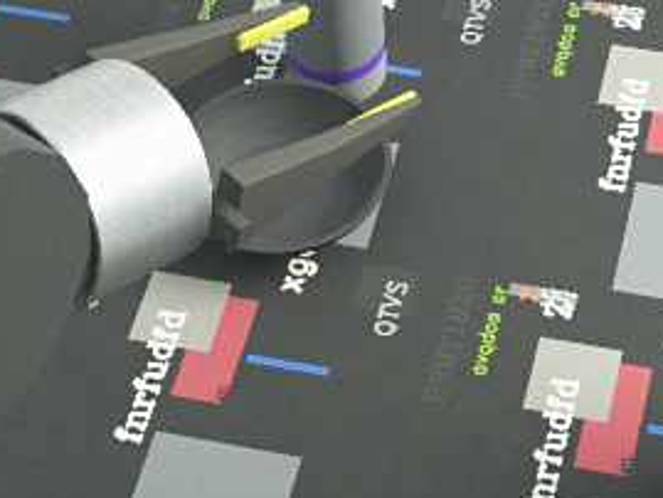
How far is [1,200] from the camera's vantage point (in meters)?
0.551

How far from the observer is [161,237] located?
2.289ft

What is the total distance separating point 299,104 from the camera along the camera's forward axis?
972 mm

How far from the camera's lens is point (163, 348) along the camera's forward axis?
0.917m

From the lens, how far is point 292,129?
38.34 inches
